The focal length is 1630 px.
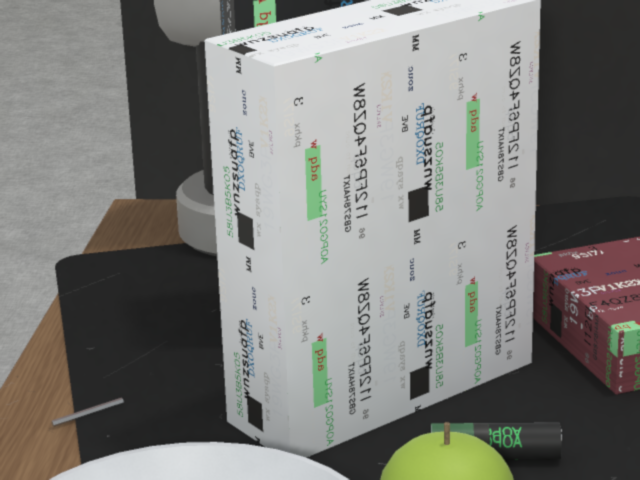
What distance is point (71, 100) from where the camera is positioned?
3.414m

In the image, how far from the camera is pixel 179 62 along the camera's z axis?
4.068 feet

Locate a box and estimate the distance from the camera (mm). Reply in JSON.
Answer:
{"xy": [372, 211], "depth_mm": 808}

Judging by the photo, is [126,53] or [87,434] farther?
[126,53]

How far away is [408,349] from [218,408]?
4.35 inches

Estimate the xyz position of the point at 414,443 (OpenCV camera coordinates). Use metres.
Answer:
(0.043, 0.092, 0.735)

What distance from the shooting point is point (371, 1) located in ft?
2.747

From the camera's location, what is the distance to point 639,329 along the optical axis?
2.858 ft

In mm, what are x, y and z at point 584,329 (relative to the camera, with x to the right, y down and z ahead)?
(147, 50, 906)

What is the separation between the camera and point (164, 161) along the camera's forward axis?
4.179ft

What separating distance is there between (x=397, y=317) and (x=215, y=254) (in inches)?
9.89

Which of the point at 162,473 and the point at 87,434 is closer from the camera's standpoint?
the point at 162,473

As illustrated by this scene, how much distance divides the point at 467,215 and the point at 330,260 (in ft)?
0.296

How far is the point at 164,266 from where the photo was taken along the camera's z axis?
1056 millimetres

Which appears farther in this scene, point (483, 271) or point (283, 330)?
point (483, 271)

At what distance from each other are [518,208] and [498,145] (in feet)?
0.139

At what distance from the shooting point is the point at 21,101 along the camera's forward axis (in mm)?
3418

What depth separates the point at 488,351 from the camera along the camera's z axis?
2.929 feet
